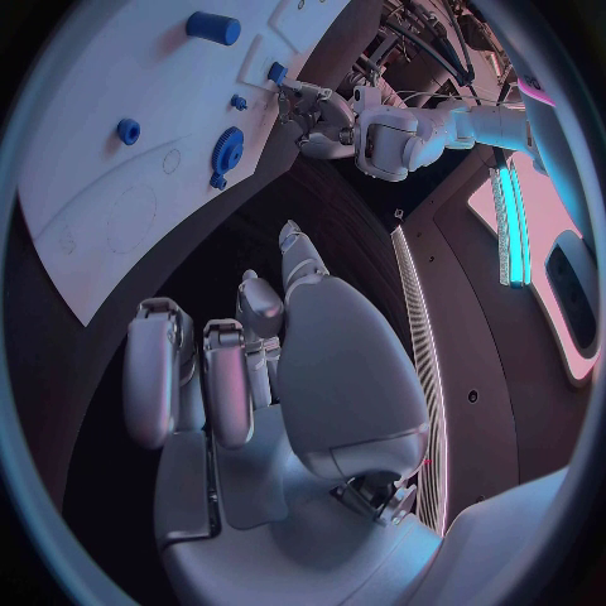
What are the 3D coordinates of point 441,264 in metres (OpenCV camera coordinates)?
(1.650, -0.348, 1.533)

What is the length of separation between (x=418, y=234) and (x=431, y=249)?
1.261 feet

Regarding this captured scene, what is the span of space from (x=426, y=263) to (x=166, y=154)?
7.847ft

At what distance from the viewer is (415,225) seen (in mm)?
2122

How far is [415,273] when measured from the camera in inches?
72.59

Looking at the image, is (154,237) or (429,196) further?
(429,196)

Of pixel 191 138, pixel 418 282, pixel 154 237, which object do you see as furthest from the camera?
pixel 418 282

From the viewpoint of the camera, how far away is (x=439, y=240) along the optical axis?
164.3 centimetres

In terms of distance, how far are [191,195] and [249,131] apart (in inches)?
5.23

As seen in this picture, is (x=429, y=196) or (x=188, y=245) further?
(x=429, y=196)

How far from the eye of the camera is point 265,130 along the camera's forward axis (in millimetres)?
273

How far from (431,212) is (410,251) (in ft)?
2.029

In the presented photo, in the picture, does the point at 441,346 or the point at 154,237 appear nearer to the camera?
the point at 154,237

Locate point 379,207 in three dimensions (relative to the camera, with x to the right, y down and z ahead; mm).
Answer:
(1263, -1174, 2312)

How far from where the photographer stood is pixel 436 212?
5.975 feet

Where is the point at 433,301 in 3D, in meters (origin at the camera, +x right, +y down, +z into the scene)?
(1.448, -0.010, 1.478)

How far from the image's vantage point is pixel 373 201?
2286 millimetres

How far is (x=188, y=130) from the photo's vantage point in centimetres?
11.7

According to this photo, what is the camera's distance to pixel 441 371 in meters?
1.142

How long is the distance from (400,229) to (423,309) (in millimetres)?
1326

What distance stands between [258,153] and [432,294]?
1979 mm

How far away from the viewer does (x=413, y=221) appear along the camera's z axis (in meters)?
2.196

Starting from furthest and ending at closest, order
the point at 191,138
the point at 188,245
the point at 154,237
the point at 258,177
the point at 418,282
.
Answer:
the point at 418,282
the point at 258,177
the point at 188,245
the point at 154,237
the point at 191,138
